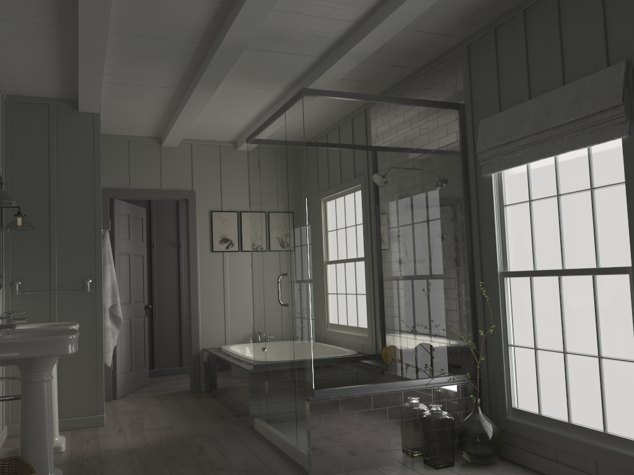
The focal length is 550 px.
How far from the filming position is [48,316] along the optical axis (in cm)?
438

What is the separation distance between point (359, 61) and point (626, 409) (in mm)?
2654

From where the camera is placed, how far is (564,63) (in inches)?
123

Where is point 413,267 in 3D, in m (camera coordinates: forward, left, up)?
(3.66, -0.63, -0.20)

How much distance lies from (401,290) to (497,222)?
753mm

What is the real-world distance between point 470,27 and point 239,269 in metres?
3.54

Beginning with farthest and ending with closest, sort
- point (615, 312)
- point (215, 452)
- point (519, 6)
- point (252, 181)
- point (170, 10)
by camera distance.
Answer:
point (252, 181) → point (215, 452) → point (519, 6) → point (170, 10) → point (615, 312)

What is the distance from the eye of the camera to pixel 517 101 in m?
3.45

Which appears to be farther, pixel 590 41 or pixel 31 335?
pixel 31 335

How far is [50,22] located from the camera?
3250 millimetres

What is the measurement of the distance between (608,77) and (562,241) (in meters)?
0.90

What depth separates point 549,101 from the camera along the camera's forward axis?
10.5 ft

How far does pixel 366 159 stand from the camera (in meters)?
3.59

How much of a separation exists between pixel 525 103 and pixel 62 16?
280cm

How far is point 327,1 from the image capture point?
3228mm

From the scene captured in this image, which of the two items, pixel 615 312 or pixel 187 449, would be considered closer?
pixel 615 312

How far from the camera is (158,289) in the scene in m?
7.01

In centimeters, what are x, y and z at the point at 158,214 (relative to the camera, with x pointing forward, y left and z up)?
(709, 209, 30)

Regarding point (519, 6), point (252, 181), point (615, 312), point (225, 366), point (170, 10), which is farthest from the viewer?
point (225, 366)

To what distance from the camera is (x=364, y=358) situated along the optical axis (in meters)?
3.45

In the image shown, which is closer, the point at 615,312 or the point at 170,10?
the point at 615,312

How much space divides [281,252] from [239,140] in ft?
8.86

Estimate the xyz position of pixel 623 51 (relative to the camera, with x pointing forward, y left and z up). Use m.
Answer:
(2.82, -1.50, 0.91)
